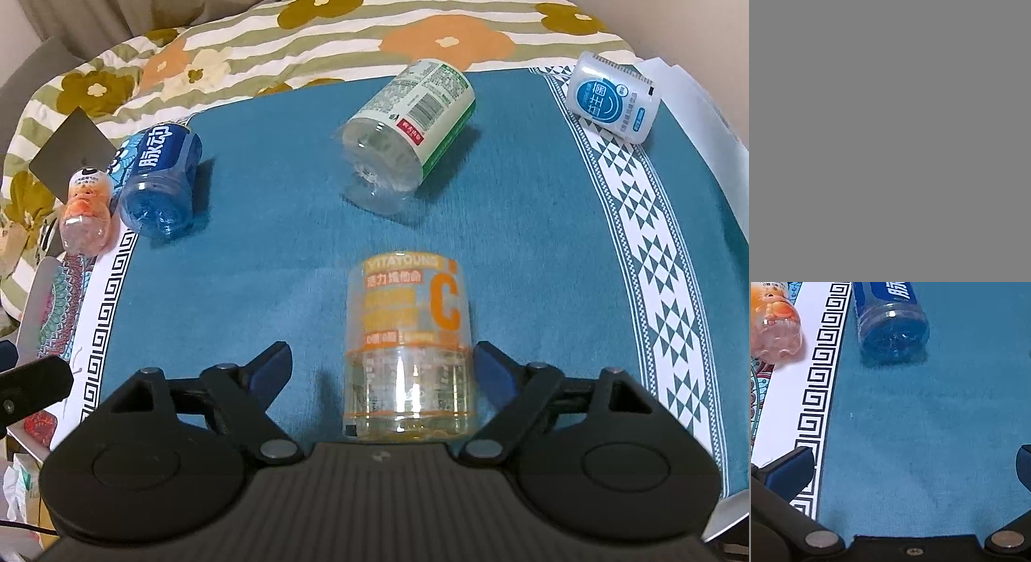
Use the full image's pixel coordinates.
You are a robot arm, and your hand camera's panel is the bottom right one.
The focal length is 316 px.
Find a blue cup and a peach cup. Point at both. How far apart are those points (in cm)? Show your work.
Blue cup: at (889, 312), depth: about 26.3 cm
Peach cup: at (771, 320), depth: about 24.7 cm
Gap in the image plane: about 10.1 cm
Depth gap = 26.3 - 24.7 = 1.6 cm
Straight-line distance = sqrt(gap in the image plane^2 + depth gap^2) = sqrt(10.1^2 + 1.6^2) = 10.2 cm
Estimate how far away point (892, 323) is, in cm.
26.7
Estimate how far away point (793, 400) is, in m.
0.27
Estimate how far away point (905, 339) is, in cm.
28.2
